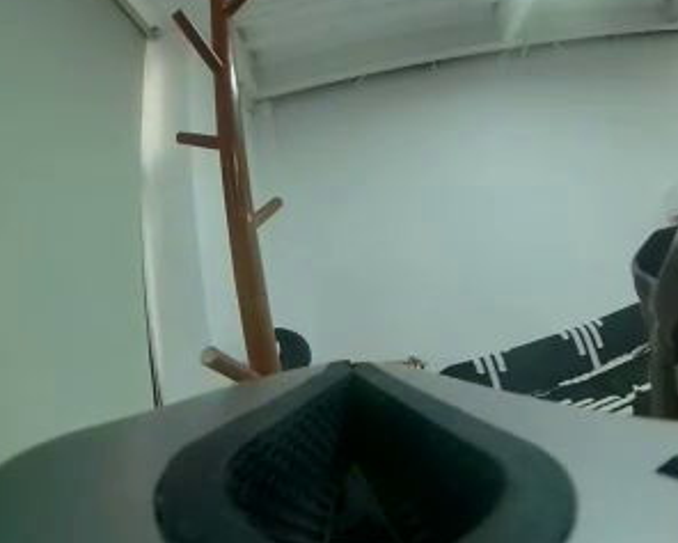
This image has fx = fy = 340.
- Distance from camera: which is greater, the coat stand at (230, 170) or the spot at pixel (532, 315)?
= spot at pixel (532, 315)
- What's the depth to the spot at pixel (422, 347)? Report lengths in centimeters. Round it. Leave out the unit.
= 240
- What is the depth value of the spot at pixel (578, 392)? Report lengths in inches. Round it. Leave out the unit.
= 76
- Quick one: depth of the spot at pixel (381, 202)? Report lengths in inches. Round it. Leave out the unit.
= 97
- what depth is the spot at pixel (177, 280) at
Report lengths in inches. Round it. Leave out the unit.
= 52
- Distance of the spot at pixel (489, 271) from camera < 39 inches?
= no
